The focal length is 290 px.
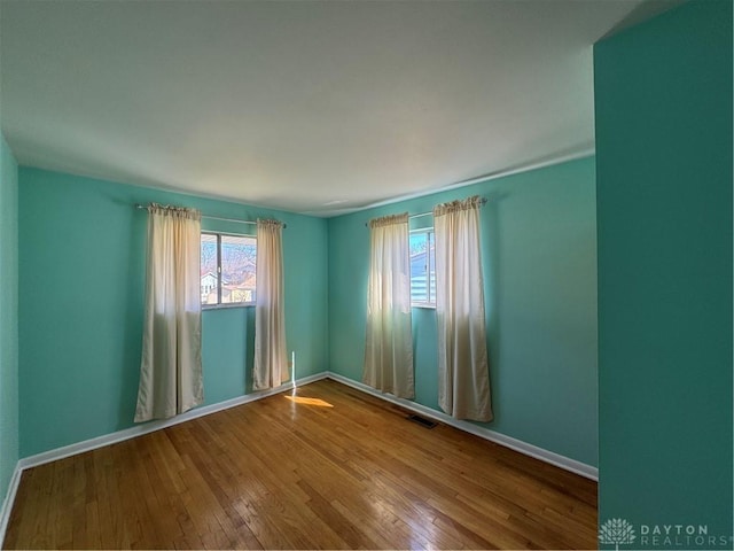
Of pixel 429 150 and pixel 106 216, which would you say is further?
pixel 106 216

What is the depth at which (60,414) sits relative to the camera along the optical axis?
2344 millimetres

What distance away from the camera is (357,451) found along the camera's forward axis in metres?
2.42

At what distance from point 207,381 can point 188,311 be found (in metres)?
0.82

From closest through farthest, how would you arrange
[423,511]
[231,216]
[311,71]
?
[311,71] → [423,511] → [231,216]

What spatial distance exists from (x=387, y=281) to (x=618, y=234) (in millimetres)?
2429

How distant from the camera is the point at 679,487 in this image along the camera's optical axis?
2.92 ft

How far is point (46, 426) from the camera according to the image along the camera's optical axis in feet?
7.50

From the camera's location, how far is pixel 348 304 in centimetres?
399

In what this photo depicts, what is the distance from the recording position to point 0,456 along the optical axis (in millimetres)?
1674

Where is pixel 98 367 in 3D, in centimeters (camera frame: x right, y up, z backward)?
(-234, -80, -250)

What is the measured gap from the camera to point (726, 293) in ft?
2.67

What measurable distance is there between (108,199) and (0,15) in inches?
79.1

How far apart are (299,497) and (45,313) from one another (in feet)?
7.98

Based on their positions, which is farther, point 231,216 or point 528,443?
point 231,216

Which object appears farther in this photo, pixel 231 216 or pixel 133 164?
pixel 231 216

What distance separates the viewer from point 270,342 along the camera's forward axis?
3.46m

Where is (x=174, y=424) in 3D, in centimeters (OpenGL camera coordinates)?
(-192, -149, -288)

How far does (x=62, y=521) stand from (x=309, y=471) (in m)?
1.44

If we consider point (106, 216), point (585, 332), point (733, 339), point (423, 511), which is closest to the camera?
point (733, 339)

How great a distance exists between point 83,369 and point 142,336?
17.9 inches

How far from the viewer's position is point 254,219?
3.50 metres

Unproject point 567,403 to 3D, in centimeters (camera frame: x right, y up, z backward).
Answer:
(153, -97, -220)
